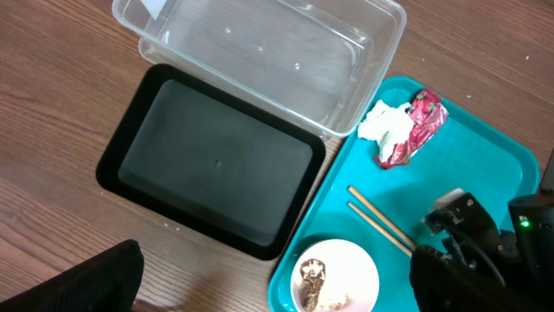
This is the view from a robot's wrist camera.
If the image were rotated a full 360 degrees, which side would the red wrapper be on, left or right?
A) right
B) left
Answer: A
Compared with the left side of the image, does the right side show less or more of the red wrapper?
A) less
B) more
Answer: B
